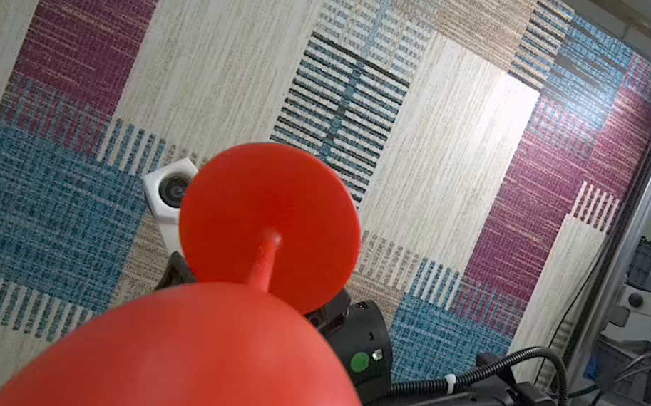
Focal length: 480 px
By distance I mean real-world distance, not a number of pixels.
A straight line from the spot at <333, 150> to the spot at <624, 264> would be 52.9 cm long.
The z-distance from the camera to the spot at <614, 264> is 76.1 cm.
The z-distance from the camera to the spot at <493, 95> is 73.5 cm.
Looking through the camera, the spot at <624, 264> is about 76.3 cm away.
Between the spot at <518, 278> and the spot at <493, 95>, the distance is 28.6 cm.
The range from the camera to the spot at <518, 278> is 77.3 cm.
